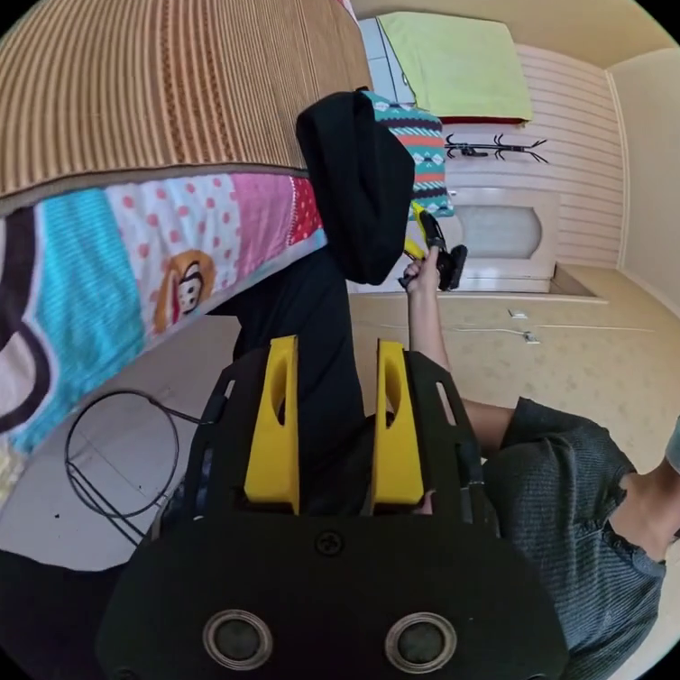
Please tell me the depth of the spot at [529, 214] as seen from the camera.
Answer: 1.55 m
Along the viewing direction, how far away is the spot at [510, 191]?
Answer: 1.52 m
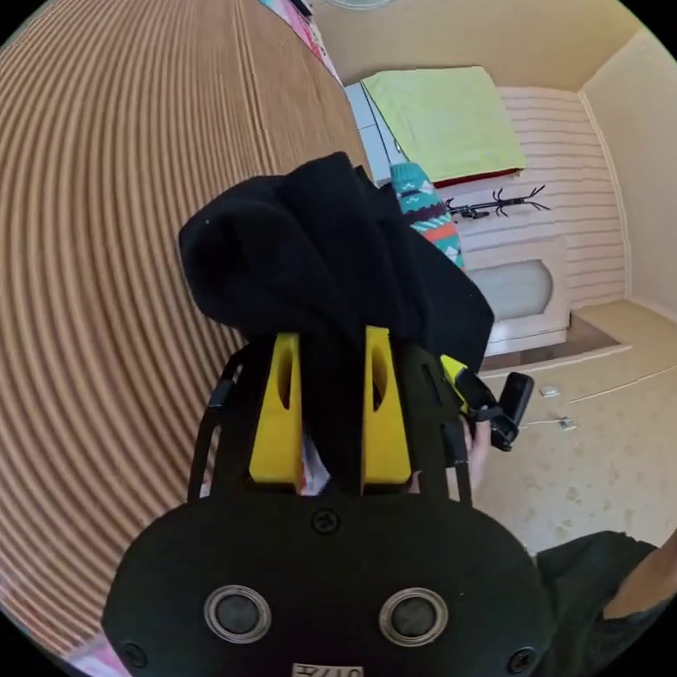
Please tell me the depth of the spot at [541, 301] as seen from the camera.
Answer: 1.49 m
Along the viewing direction, how far away is the spot at [498, 339]?
Answer: 1.69 m
